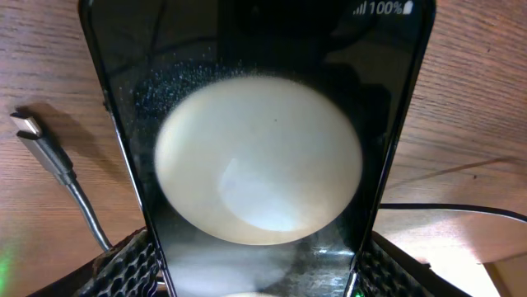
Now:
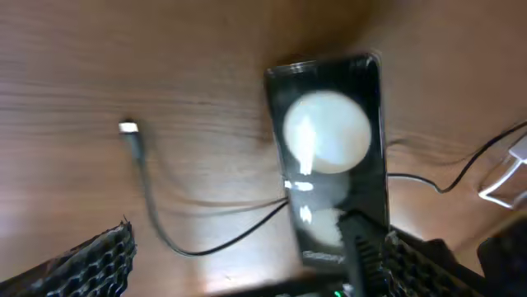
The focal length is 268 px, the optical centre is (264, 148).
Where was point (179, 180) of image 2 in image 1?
hidden
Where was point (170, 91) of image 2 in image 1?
[92, 61]
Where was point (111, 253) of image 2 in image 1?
on the gripper
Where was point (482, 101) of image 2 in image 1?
out of view
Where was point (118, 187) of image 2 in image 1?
[55, 199]
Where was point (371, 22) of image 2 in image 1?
out of view
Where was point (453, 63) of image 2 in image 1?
out of view
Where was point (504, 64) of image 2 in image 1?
out of view
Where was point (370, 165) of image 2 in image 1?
moved
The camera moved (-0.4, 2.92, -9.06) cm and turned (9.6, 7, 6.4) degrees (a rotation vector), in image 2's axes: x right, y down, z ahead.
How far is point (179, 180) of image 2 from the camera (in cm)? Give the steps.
Match in image 1: hidden, so can't triangulate
Depth ≈ 21.9 cm
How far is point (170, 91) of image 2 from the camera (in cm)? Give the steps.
Match in image 1: (92, 61)
Lens distortion: small
Corrected for the turn = (92, 61) rotated by (-9.6, -7, -6.4) degrees = (42, 125)
Disparity in x = 42 − 170 = -128 px
Pixels from centre = 42 − 264 = -222 px
Depth = (focal length × move right − pixels from centre × move ahead) / disparity = (268 × (-0.4) − (-222) × (-9.06)) / (-128) = (-107.2 − 2011.32) / (-128) = -2118.52 / (-128) = 16.6 cm
